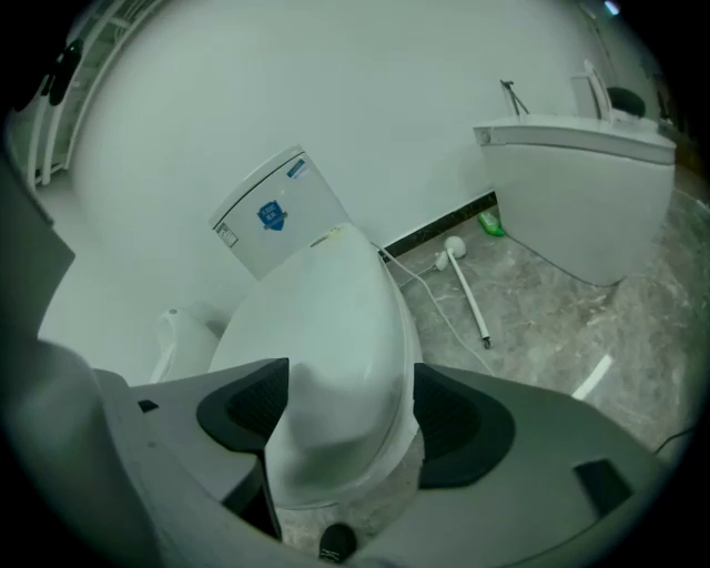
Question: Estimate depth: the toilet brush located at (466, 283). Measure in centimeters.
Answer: 54.9 cm

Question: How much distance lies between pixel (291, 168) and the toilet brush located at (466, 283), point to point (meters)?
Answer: 0.668 m

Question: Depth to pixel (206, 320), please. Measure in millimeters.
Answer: 1052 mm

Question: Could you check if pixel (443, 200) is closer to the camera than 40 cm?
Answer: no

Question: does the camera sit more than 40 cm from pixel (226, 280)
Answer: yes

